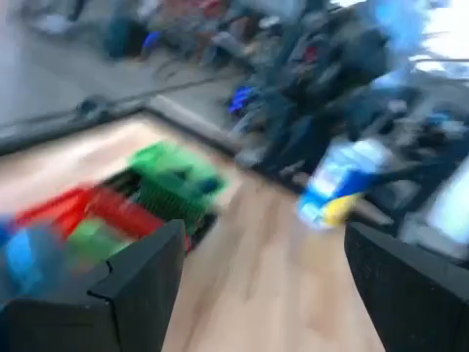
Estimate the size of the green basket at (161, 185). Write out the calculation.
Physical size ≈ 15.6 cm
Edge pixels: (132, 156), (210, 207)
Size in the image = √((210 - 132)² + (207 - 156)²) = 93 px
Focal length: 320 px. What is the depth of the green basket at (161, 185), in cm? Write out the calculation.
Depth = focal length · physical size / size in the image = 320 · 15.6 / 93 = 53.7 cm
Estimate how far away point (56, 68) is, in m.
2.12
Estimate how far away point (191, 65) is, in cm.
331.9
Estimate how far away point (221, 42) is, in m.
3.24
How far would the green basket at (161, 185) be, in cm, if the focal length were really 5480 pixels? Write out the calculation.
Depth = focal length · physical size / size in the image = 5480 · 15.6 / 93 = 919.2 cm
